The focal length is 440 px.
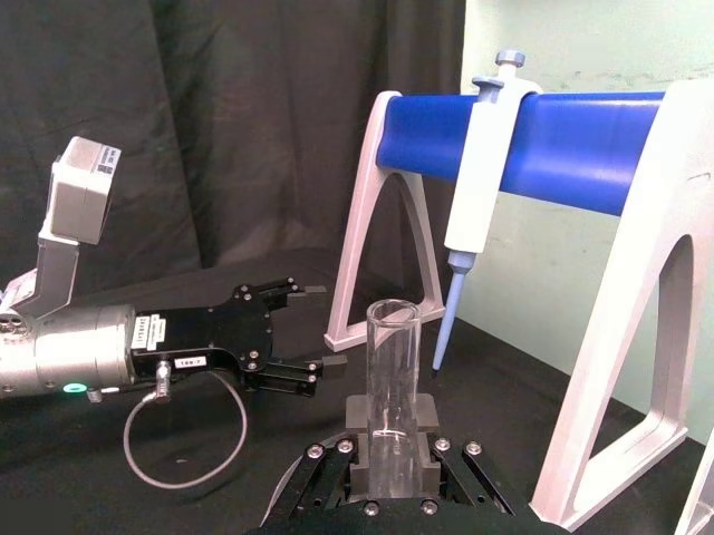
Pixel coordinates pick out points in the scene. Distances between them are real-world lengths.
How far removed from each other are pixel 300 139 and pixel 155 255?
0.31m

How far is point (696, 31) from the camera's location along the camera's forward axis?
0.52 m

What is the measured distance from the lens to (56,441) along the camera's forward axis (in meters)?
0.38

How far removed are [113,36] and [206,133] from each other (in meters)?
0.17

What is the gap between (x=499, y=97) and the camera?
0.29m

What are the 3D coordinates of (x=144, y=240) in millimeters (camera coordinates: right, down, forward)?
(-329, -44, 680)

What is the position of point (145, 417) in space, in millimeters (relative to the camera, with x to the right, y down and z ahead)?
(-192, 137, 399)

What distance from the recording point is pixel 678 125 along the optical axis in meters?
0.22

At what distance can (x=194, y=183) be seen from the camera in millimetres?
694

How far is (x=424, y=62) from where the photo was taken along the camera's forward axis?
0.76 metres

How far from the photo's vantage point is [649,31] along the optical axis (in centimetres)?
55.8

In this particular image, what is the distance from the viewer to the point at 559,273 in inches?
30.04

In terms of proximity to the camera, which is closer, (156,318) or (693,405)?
(156,318)

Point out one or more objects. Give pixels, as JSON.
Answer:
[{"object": "test tube", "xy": [393, 372]}]

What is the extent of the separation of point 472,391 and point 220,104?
0.55 m

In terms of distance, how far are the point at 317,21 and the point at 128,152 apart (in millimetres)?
353

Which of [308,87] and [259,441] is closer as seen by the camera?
[259,441]

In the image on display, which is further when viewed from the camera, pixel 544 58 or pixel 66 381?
pixel 544 58
